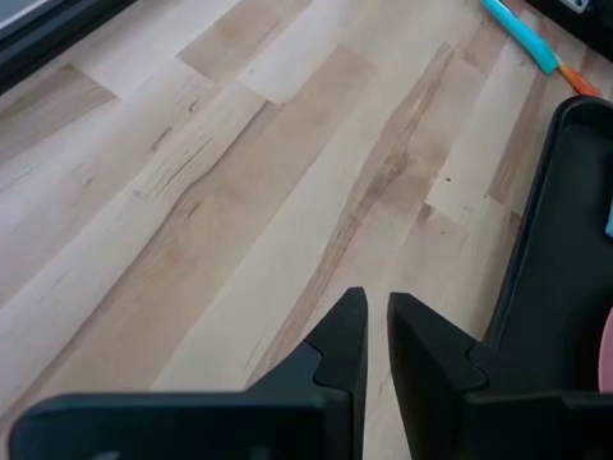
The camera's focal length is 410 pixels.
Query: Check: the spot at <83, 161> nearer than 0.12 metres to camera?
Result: no
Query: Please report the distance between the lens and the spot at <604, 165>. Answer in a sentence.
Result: The z-distance from the camera to the spot at <604, 165> is 38.1 centimetres.
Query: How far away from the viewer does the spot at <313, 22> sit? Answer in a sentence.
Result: Measured from the camera, the spot at <313, 22> is 36.5 centimetres away.
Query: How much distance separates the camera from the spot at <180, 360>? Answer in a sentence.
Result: The spot at <180, 360> has a depth from the camera of 24.0 centimetres.
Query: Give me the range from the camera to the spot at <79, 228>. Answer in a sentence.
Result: Looking through the camera, the spot at <79, 228> is about 25.6 centimetres away.
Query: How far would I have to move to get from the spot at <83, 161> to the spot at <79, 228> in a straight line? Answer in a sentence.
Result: The vector from the spot at <83, 161> to the spot at <79, 228> has a length of 4.5 centimetres.
